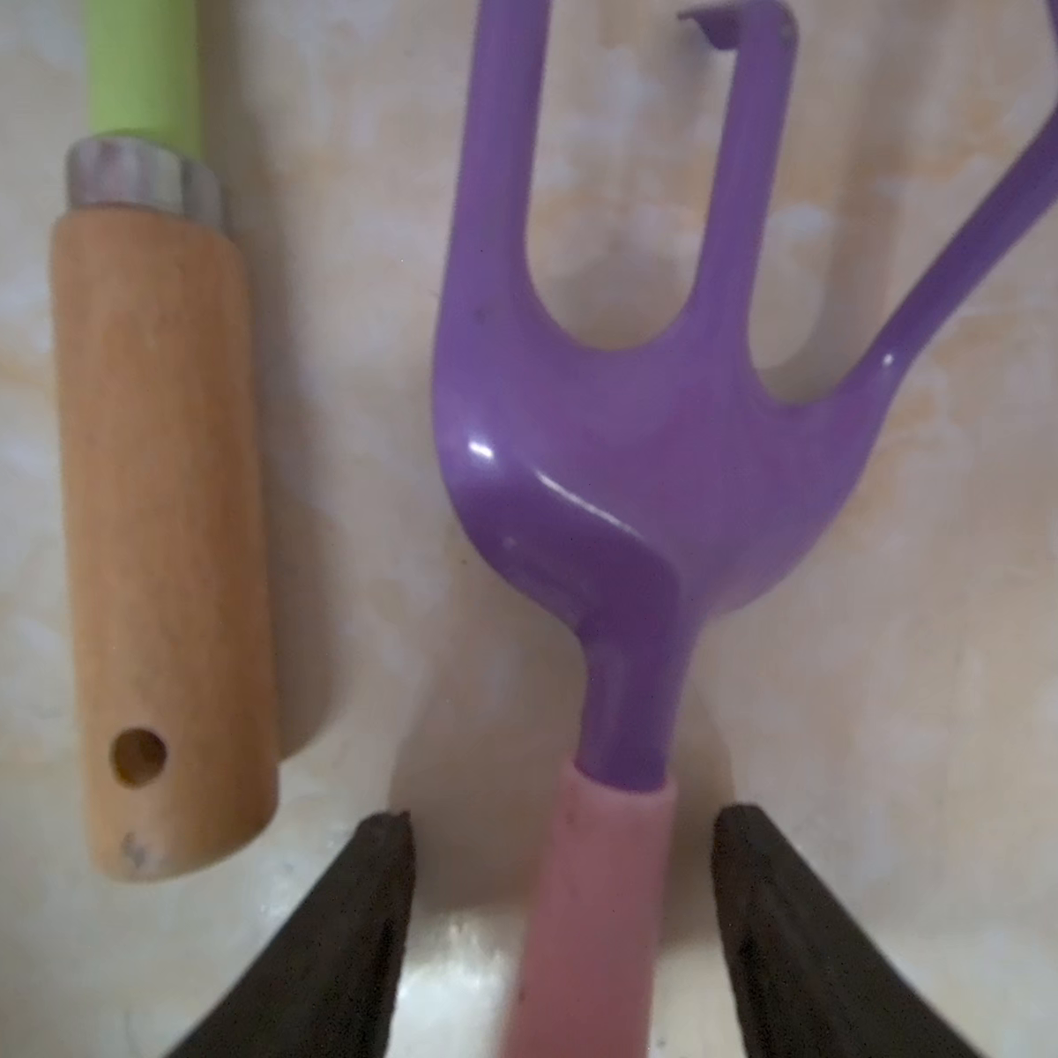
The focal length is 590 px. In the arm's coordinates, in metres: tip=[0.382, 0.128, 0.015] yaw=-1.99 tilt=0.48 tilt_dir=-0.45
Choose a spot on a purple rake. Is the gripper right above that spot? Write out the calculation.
Purple rake: pixel (629, 458)
Going straight down, the gripper lands at: (560, 858)
Gap right in the image ≈ 0.007 m
Gap up in the image ≈ 0.058 m
Image right, in the arm's axes = (cos(yaw), sin(yaw)) = (cos(-1.99), sin(-1.99)) = (-0.407, -0.913)
Image up, in the arm's axes = (-sin(yaw), cos(yaw)) = (0.913, -0.407)
Move = gap right · image right + gap up · image up = 0.007 · (-0.407, -0.913) + 0.058 · (0.913, -0.407) = (0.050, -0.030) m
Goal = tip + move = (0.382, 0.128) + (0.050, -0.030) = (0.432, 0.098) m
Length of the move = √(0.050² + (-0.030)²) = 0.058 m
Lined up (within 0.02 m)? 0.058 ≥ 0.02, so no
